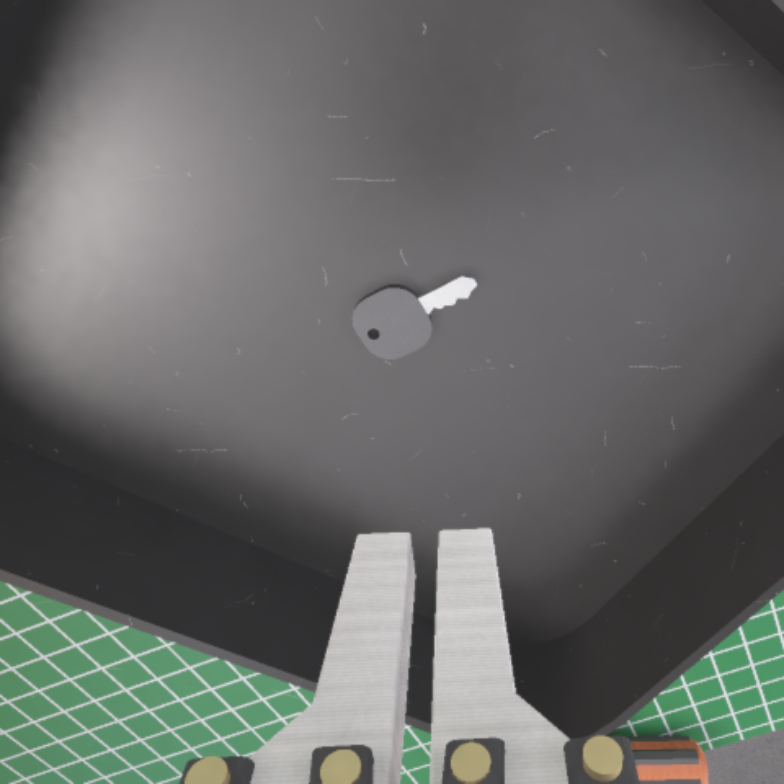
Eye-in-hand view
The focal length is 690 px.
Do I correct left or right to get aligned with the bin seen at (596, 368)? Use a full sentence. In this image, the bin seen at (596, 368) sits on the gripper's right.
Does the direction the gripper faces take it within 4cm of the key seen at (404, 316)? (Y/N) Y
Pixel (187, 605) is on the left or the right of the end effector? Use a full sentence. Pixel (187, 605) is positioned to the gripper's left.
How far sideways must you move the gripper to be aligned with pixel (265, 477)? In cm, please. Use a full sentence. The left/right displacement of pixel (265, 477) relative to the tool tip is 6.9cm left.
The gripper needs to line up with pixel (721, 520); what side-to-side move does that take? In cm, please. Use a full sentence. The left/right gap between the gripper fingers and pixel (721, 520) measures 10.4cm right.
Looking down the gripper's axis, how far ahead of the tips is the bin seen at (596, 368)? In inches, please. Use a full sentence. Along where the gripper points, the separation between its tips and the bin seen at (596, 368) is 4.8in.
